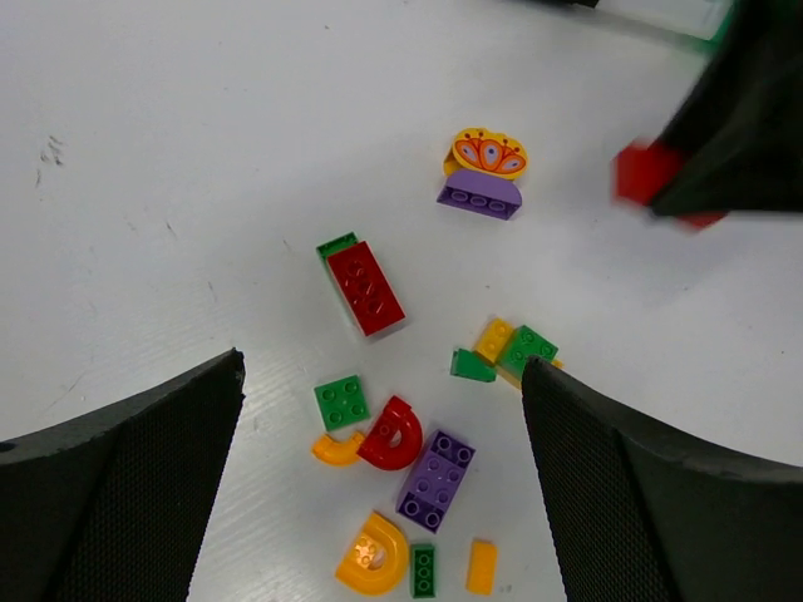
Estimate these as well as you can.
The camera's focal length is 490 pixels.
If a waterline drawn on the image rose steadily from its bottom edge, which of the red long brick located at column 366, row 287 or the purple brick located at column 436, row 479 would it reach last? the red long brick
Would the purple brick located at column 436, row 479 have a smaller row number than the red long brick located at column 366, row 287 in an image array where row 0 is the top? no
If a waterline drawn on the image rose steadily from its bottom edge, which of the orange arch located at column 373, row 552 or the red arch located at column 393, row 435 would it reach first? the orange arch
